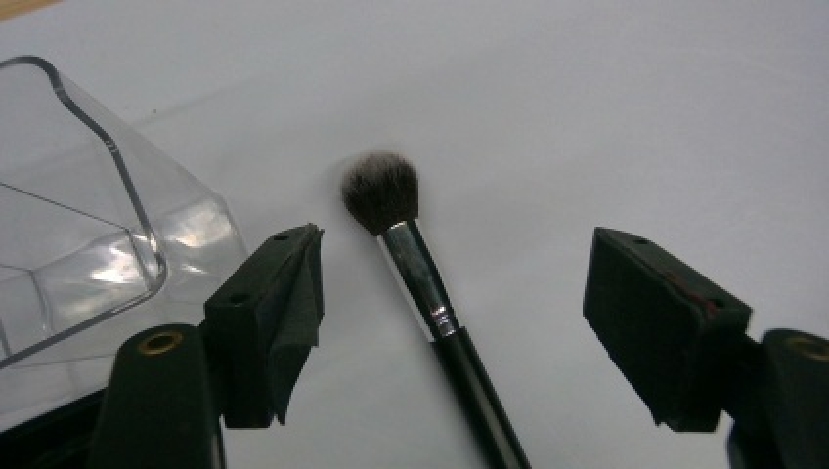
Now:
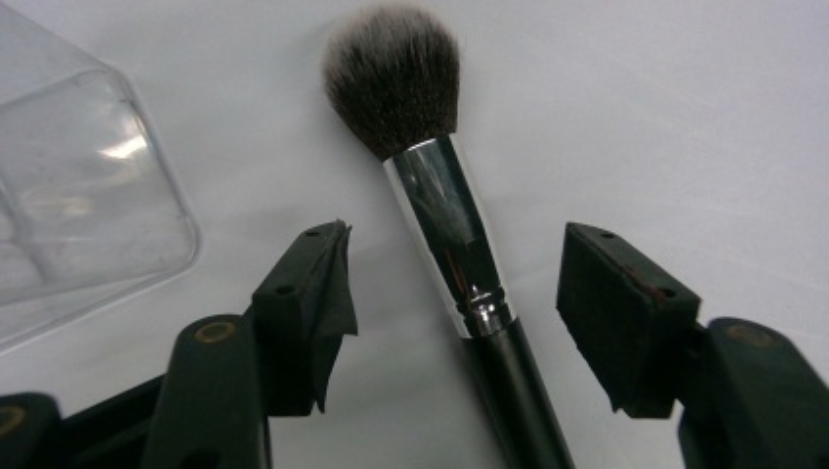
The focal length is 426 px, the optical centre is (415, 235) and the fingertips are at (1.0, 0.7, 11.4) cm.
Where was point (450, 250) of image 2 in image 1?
[419, 285]
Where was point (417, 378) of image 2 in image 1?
[394, 377]
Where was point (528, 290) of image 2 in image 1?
[473, 312]
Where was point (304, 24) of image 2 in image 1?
[327, 162]
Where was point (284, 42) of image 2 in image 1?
[316, 172]
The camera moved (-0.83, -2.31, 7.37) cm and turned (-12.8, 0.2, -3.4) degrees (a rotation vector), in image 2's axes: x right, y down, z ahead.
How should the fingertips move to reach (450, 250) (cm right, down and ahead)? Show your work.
Same point in image 1: (419, 285)
Lens distortion: small
With the camera's turn undone = (419, 285) rotated by (12.8, -0.2, 3.4) degrees = (417, 190)
Shift in y = 190 - 250 = -60 px
Pixels from centre = 190 - 235 = -45 px
Depth = (focal length * move down - pixels from centre * move ahead) / shift = (426 * (-2.31) - (-45) * 7.37) / (-60) = (-984.06 - (-331.65)) / (-60) = -652.41 / (-60) = 10.9 cm
Right of the camera = (x - centre x) * depth / focal length = (450 - 415) * 10.9 / 426 = 0.9 cm
Down from the camera = (y - centre y) * depth / focal length = (250 - 235) * 10.9 / 426 = 0.4 cm
From the fingertips = (right, down, depth) - fingertips = (0.9, 0.4, 10.9) - (1.0, 0.7, 11.4) = (-0.1, -0.3, -0.5) cm
Would closing now pinch that exact spot? yes
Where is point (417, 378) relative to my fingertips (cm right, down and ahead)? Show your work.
Same point in image 1: (394, 377)
Lens distortion: small
With the camera's turn undone = (394, 377) rotated by (12.8, -0.2, 3.4) degrees = (388, 276)
Shift in y = 276 - 378 = -102 px
Pixels from centre = 276 - 235 = 41 px
Depth = (focal length * move down - pixels from centre * move ahead) / shift = (426 * (-2.31) - 41 * 7.37) / (-102) = (-984.06 - 302.17) / (-102) = -1286.23 / (-102) = 12.6 cm
Right of the camera = (x - centre x) * depth / focal length = (417 - 415) * 12.6 / 426 = 0.1 cm
Down from the camera = (y - centre y) * depth / focal length = (378 - 235) * 12.6 / 426 = 4.2 cm
From the fingertips = (right, down, depth) - fingertips = (0.1, 4.2, 12.6) - (1.0, 0.7, 11.4) = (-0.9, 3.5, 1.2) cm
Would closing now pinch that exact spot? no
